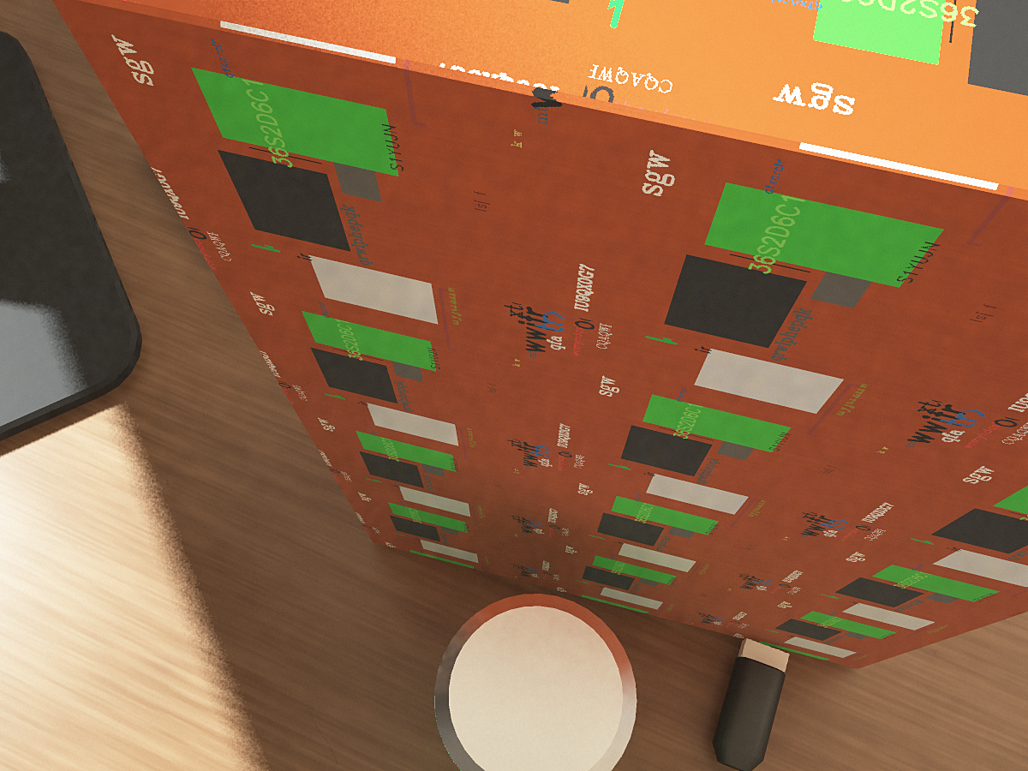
Tell me how far it is between the can located at x=534, y=689 and the plug located at x=750, y=706.
(A) 147 mm
(B) 86 mm
Answer: A
Tell me how far it is between the spot at pixel x=449, y=458 and the spot at pixel x=767, y=660.
(A) 38 mm
(B) 181 mm
(C) 83 mm
(D) 17 mm
Answer: B
Tell me how far it is between the spot at pixel x=725, y=127 and the spot at pixel x=678, y=526.
(A) 168 mm
(B) 356 mm
Answer: A
Tell me how far it is between the spot at pixel x=756, y=628 and the spot at pixel x=461, y=337.
(A) 114 mm
(B) 441 mm
(C) 224 mm
(D) 58 mm
Answer: C
How far is the plug located at x=750, y=706 from where the picture was taken?
(A) 365 mm
(B) 103 mm
(C) 194 mm
Answer: A
Roughly how much farther back than the spot at pixel x=725, y=127 is the can located at x=534, y=689?
(A) 40 mm
(B) 138 mm
(C) 74 mm
Answer: B
